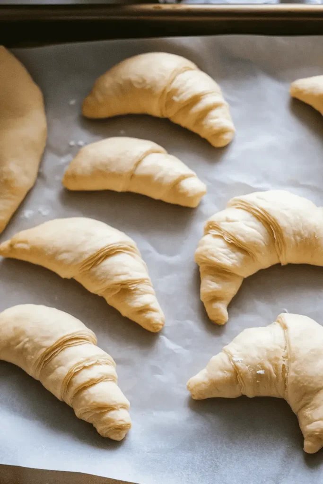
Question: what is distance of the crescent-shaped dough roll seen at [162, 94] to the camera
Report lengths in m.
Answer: 0.57 meters

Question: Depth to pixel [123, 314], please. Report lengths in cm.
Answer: 51 centimeters

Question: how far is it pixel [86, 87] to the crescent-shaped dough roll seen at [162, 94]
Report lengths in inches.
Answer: 3 inches

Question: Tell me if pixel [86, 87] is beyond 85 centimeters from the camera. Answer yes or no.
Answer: No

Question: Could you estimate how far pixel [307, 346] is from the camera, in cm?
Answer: 48 centimeters

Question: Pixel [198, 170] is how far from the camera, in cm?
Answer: 57 centimeters

